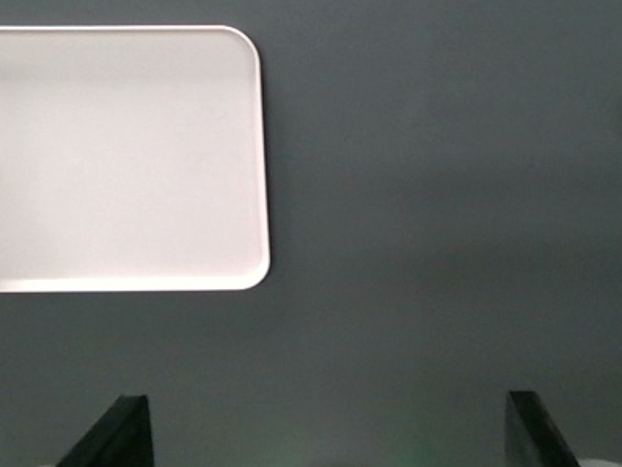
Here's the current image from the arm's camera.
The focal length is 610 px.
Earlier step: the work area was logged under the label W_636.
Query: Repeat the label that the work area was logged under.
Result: W_636
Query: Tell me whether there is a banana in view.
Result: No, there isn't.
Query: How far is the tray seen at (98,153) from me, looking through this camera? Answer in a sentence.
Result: From the viewpoint of this photo, the tray seen at (98,153) is 23.4 in away.
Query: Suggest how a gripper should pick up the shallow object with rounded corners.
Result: Grip its raised rim and keep it level.
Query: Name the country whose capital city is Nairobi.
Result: Nairobi is the capital of Kenya.
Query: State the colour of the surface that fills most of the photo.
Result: The surface is dark grey.
